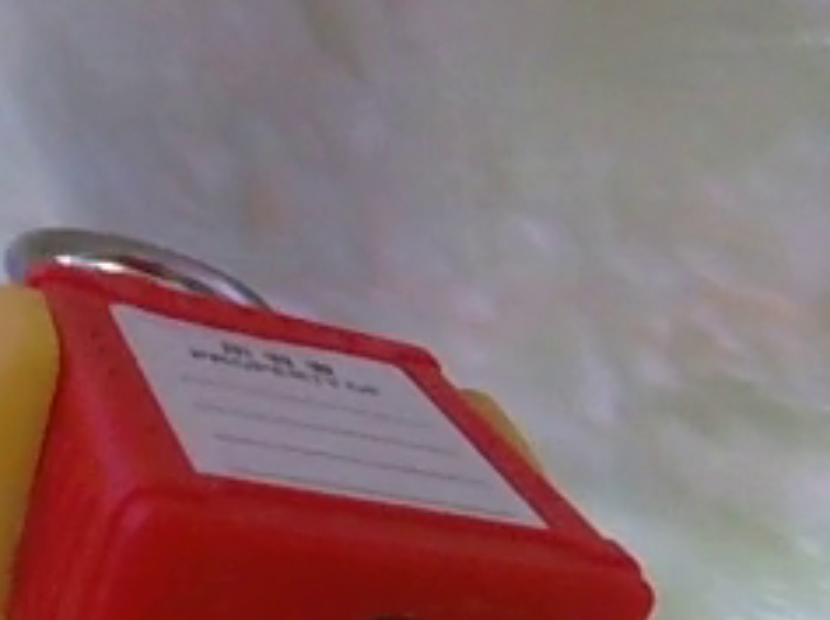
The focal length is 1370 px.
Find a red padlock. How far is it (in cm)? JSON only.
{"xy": [264, 488], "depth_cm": 8.1}
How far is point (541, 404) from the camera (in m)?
0.205
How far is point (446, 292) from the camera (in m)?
0.209
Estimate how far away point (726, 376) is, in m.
0.169
